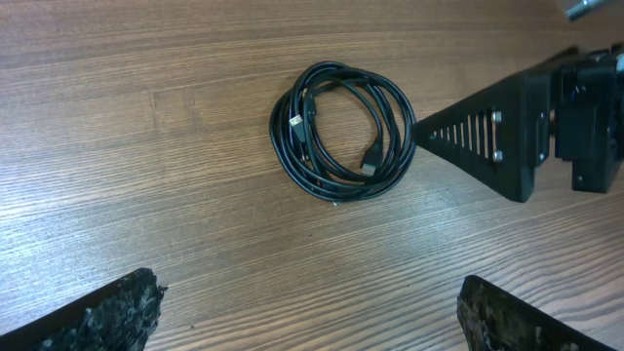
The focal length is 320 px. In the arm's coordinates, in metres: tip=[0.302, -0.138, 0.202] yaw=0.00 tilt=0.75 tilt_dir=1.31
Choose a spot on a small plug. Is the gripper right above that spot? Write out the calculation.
Small plug: at (373, 155)
Spot straight below the gripper: (256, 269)
Offset right in the picture: about 0.119 m
Offset up in the picture: about 0.119 m
Picture right, in the arm's axes = (cos(yaw), sin(yaw)) = (cos(0.00), sin(0.00)) = (1.000, 0.000)
Picture up, in the arm's axes = (-sin(yaw), cos(yaw)) = (0.000, 1.000)
Move = offset right * picture right + offset up * picture up = 0.119 * (1.000, 0.000) + 0.119 * (0.000, 1.000) = (0.119, 0.119) m
Goal = tip + move = (0.302, -0.138) + (0.119, 0.119) = (0.421, -0.019) m
Length of the move = sqrt(0.119^2 + 0.119^2) = 0.168 m
Lined up (within 0.02 m)? 0.168 >= 0.02, so no
